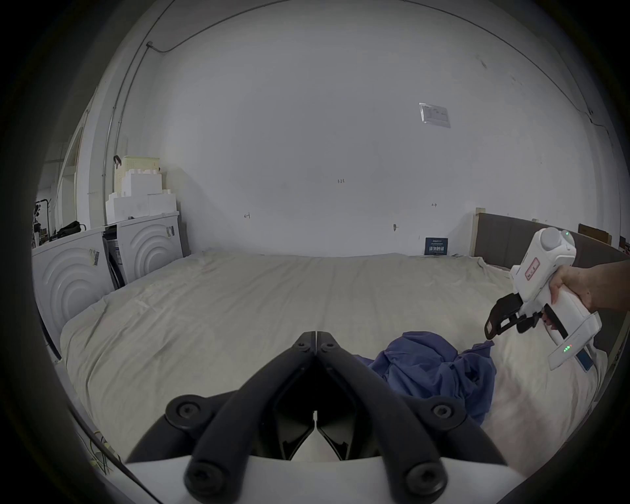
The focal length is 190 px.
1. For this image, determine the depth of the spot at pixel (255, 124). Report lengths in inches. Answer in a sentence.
The estimated depth of the spot at pixel (255, 124) from the camera is 41.0 in.
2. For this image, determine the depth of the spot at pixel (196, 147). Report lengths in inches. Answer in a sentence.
The estimated depth of the spot at pixel (196, 147) from the camera is 44.7 in.
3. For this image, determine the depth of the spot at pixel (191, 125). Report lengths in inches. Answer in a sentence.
The estimated depth of the spot at pixel (191, 125) from the camera is 42.9 in.
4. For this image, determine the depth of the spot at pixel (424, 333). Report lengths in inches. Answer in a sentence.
The estimated depth of the spot at pixel (424, 333) from the camera is 13.7 in.
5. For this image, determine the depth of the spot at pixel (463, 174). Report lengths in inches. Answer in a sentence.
The estimated depth of the spot at pixel (463, 174) from the camera is 35.9 in.
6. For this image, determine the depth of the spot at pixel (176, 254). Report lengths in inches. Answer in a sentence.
The estimated depth of the spot at pixel (176, 254) from the camera is 46.3 in.
